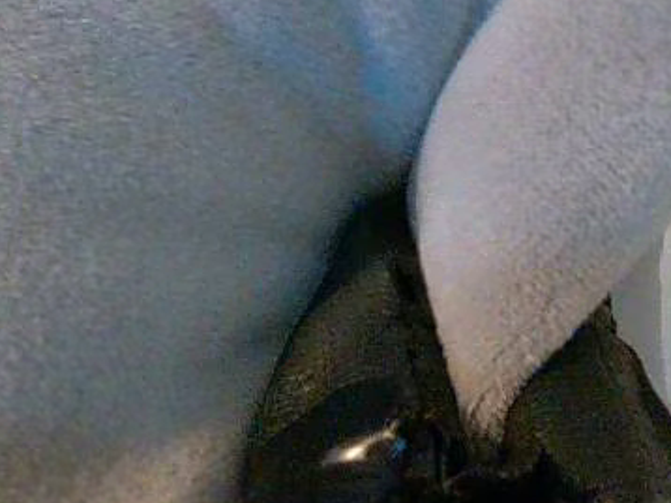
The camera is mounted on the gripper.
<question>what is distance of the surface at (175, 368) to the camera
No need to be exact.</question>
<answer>Approx. 0.07 metres.</answer>
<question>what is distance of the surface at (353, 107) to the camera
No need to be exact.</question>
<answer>Approx. 0.08 metres.</answer>
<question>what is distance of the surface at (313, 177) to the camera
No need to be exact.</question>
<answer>Approx. 0.08 metres.</answer>
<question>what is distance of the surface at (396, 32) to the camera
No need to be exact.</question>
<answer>Approx. 0.07 metres.</answer>
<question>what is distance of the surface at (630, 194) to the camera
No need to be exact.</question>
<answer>Approx. 0.06 metres.</answer>
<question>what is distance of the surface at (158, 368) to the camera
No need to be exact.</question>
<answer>Approx. 0.07 metres.</answer>
